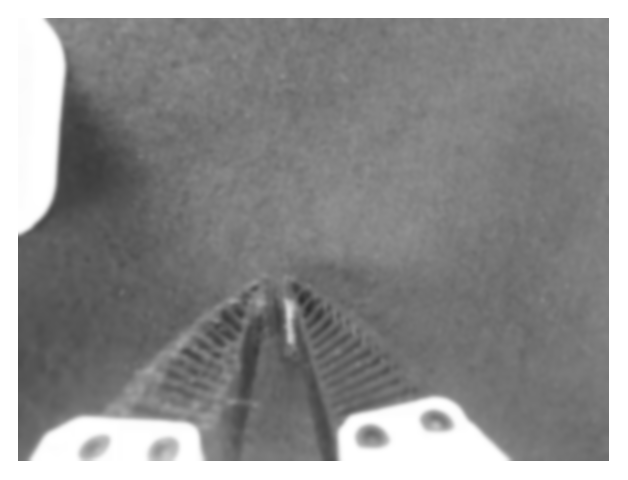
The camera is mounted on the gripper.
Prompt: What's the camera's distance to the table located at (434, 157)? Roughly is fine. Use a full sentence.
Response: The z-distance from the camera to the table located at (434, 157) is 6in.

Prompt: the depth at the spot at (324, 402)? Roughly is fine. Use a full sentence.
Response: From the lens, the spot at (324, 402) is about 3in away.

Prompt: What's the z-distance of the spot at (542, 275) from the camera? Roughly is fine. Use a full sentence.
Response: The range from the camera to the spot at (542, 275) is 6in.

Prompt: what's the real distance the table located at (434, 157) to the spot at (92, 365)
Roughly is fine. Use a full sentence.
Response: The table located at (434, 157) and the spot at (92, 365) sit about 5in from each other.

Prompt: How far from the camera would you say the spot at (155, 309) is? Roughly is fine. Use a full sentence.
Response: From the lens, the spot at (155, 309) is about 5in away.

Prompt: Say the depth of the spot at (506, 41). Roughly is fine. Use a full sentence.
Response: The range from the camera to the spot at (506, 41) is 6in.

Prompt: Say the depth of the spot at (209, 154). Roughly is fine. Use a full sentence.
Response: The spot at (209, 154) has a depth from the camera of 5in.

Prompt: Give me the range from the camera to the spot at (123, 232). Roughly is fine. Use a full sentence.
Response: The range from the camera to the spot at (123, 232) is 5in.

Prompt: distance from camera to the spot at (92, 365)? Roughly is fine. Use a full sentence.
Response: The z-distance from the camera to the spot at (92, 365) is 5in.

